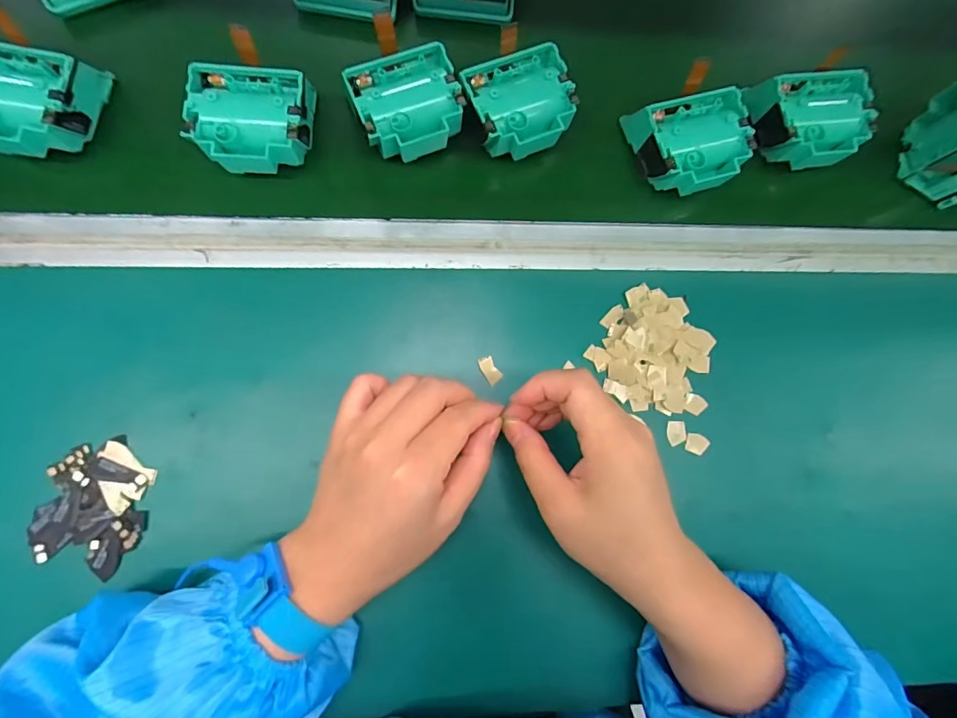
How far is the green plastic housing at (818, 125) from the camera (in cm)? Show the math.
Opposite edges: (748, 114), (878, 114)
Real size ≈ 9.8 cm
Size in the image = 878 - 748 = 130 px
Focal length ≈ 470 px
Distance from the camera = focal length * real size / size in the image = 470 * 9.8 / 130 = 35.4 cm
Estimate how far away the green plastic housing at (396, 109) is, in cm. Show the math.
Opposite edges: (358, 119), (461, 85)
Real size ≈ 7.9 cm
Size in the image = sqrt((461 - 358)^2 + (119 - 85)^2) = 108 px
Distance from the camera = focal length * real size / size in the image = 470 * 7.9 / 108 = 34.4 cm
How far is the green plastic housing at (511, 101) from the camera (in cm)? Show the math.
Opposite edges: (478, 119), (575, 85)
Real size ≈ 7.6 cm
Size in the image = sqrt((575 - 478)^2 + (119 - 85)^2) = 103 px
Distance from the camera = focal length * real size / size in the image = 470 * 7.6 / 103 = 34.7 cm
